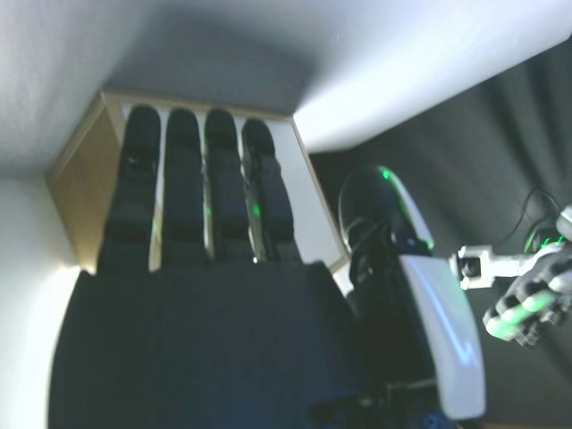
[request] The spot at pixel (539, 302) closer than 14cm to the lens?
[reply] No.
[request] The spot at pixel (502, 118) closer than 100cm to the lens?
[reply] Yes.
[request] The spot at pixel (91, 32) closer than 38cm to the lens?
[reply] Yes.
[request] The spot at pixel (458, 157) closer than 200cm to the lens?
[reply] Yes.
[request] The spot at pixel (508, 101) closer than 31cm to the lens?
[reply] No.
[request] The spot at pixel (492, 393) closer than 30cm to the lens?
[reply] No.
